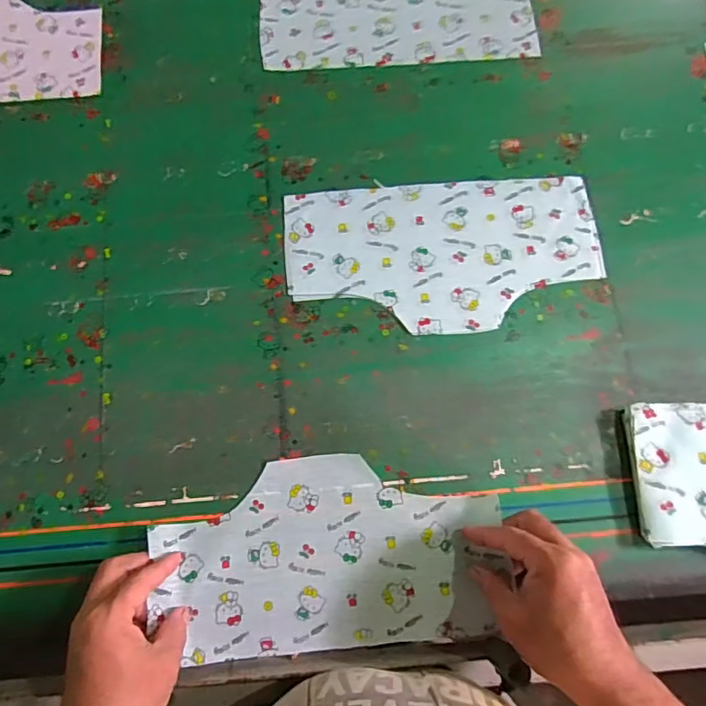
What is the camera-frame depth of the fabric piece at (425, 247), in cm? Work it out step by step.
Edges: (285, 267), (602, 251)
Actual span across the view ≈ 33.5 cm
Apparent span = √((602 - 285)² + (267 - 251)²) = 317 px
Focal length ≈ 520 px
Distance = focal length · actual span / apparent span = 520 · 33.5 / 317 = 55.0 cm
